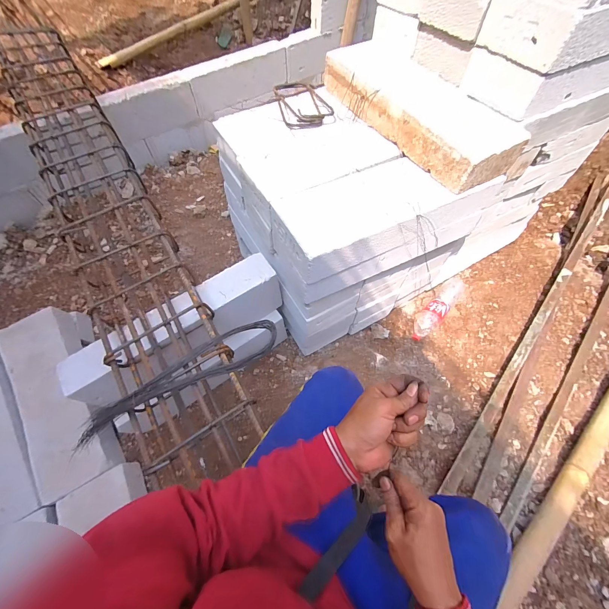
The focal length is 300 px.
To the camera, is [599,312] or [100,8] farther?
[100,8]

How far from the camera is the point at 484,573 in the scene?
512 mm

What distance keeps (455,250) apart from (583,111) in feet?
1.53

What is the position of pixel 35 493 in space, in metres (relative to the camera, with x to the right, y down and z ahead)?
(-0.785, 0.551, 0.868)

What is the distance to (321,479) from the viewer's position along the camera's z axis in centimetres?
34.0

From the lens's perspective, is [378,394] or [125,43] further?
[125,43]

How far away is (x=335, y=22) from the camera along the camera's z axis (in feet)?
5.22

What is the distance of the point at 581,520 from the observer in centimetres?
84.8

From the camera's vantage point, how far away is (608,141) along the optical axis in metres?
1.57

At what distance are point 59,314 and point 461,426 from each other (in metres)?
1.48

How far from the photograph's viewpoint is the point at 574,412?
1026 mm

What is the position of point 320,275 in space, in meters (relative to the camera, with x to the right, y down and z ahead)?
(0.038, -0.068, 0.698)

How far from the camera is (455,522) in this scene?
0.55 meters

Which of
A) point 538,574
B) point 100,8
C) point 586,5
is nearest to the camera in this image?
point 586,5

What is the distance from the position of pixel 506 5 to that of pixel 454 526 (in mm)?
1029

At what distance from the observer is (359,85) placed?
810 mm

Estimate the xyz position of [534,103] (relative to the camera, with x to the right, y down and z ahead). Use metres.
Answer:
(0.519, -0.453, 0.670)

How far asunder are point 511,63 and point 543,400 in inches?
40.74

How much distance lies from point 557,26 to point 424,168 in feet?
1.04

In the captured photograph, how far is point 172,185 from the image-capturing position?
157.3 cm

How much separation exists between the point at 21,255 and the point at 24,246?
0.05 m

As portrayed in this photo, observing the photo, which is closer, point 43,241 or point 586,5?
point 586,5

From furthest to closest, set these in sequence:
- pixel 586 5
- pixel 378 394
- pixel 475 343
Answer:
pixel 475 343 → pixel 586 5 → pixel 378 394
